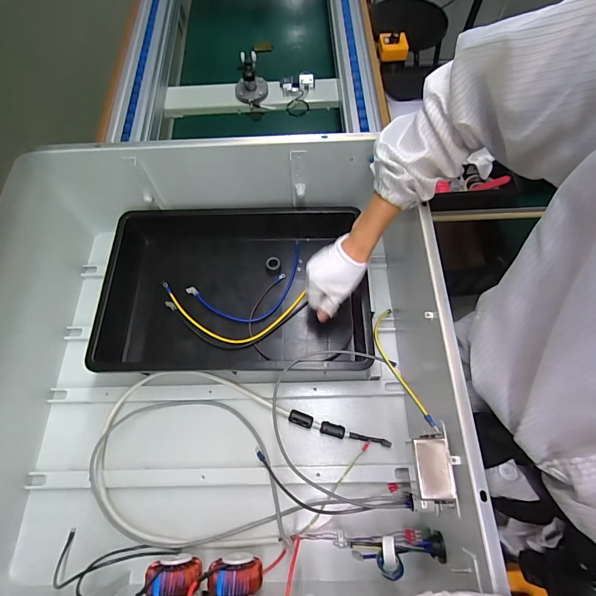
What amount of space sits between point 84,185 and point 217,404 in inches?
17.16

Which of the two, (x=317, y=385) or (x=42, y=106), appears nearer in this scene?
(x=317, y=385)

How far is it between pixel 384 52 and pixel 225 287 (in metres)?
0.842

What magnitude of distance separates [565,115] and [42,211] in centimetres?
75.5

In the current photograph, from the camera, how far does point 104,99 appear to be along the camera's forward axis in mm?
2047

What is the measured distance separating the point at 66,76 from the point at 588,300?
2.407m

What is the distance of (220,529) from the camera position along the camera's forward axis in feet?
1.728

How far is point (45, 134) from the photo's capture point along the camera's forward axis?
2031 millimetres

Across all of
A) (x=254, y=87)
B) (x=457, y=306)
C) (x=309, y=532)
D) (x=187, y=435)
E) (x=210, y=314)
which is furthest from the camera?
(x=457, y=306)

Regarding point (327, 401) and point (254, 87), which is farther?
point (254, 87)

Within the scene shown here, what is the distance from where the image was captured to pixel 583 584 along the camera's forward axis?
1.229 ft

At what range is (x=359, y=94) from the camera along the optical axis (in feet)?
3.165

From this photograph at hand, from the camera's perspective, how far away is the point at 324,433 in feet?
1.858

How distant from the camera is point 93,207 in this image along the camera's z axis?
0.658 metres

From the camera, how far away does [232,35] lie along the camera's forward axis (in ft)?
5.680

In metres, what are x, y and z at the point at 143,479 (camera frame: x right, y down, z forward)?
(-0.236, 0.277, 0.551)

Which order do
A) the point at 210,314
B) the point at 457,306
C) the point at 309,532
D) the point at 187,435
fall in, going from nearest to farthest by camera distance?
the point at 309,532
the point at 187,435
the point at 210,314
the point at 457,306

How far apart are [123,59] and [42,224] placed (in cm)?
182.1

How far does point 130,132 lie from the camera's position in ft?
7.160

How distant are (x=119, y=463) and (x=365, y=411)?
0.394 m

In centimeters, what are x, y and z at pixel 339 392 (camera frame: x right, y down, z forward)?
(6.8, 15.6, 59.3)

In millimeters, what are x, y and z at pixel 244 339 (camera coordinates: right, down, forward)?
(-93, 71, 618)

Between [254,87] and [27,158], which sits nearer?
[27,158]
